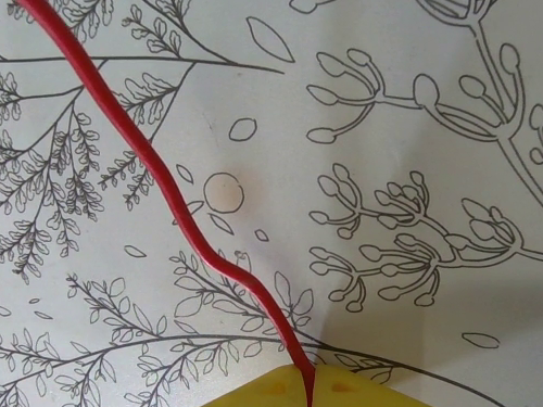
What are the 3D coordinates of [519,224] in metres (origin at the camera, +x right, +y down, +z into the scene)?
(0.044, 0.004, 0.071)

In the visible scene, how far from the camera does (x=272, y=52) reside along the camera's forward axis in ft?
0.261

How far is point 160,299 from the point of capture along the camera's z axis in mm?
101

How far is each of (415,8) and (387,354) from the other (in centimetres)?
6.5

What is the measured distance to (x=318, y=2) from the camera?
0.075 m

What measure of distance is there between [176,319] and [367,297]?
46mm

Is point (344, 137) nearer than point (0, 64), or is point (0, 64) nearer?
point (344, 137)

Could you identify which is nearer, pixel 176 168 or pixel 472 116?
pixel 472 116

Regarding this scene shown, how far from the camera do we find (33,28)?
0.315 feet

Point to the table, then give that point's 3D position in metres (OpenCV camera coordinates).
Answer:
(474,128), at (0.035, -0.013, 0.071)

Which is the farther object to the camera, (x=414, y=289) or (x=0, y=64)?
(x=0, y=64)

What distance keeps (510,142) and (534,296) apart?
0.029 meters

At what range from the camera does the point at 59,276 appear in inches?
4.34

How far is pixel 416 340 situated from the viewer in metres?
0.082

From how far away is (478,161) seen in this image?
71 mm

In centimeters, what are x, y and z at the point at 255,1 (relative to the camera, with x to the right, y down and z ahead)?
(-0.3, -3.6, 7.9)

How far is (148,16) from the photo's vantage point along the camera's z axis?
0.086 m

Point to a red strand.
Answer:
[161, 170]

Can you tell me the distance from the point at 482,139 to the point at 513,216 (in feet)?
0.048
